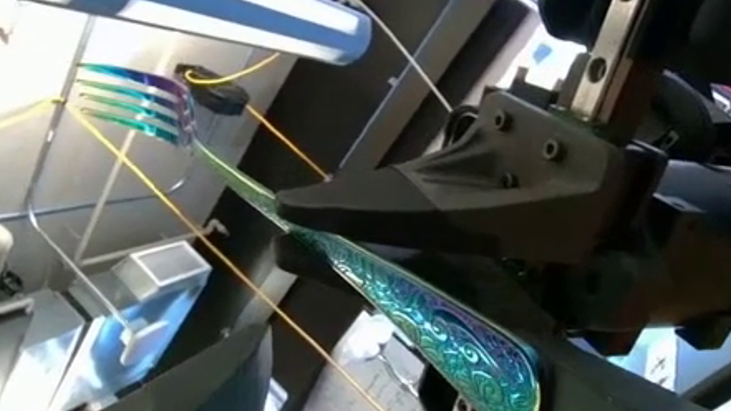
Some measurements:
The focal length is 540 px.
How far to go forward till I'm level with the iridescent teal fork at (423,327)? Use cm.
approximately 0.5 centimeters

